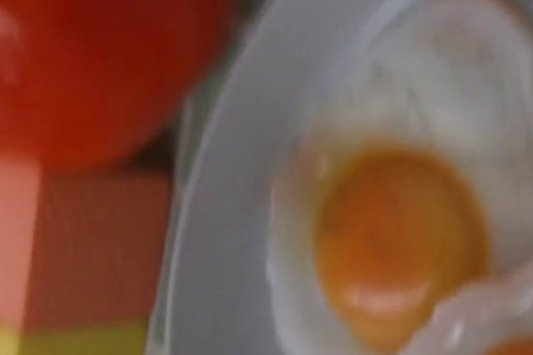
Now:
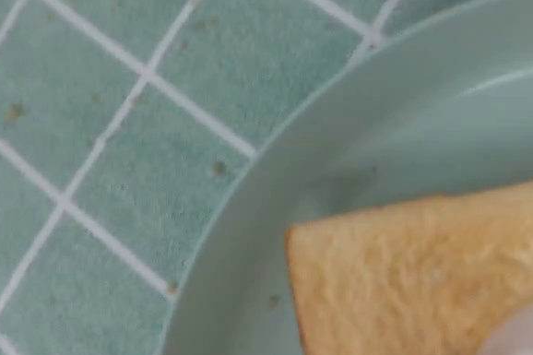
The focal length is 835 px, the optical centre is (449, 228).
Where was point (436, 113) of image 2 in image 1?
out of view
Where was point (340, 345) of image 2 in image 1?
out of view
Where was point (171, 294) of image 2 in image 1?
out of view
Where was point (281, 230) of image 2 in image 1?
out of view
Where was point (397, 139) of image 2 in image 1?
out of view
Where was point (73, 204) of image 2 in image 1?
out of view
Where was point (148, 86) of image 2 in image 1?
out of view
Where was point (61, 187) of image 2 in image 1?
out of view
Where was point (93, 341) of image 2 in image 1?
out of view
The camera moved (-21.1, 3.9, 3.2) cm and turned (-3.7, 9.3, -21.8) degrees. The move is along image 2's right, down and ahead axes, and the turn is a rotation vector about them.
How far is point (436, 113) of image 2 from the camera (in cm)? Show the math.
In image 1: out of view, so can't triangulate
Depth by eye ≈ 18.9 cm
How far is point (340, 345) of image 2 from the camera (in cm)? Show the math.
In image 1: out of view, so can't triangulate
Depth by eye ≈ 17.5 cm
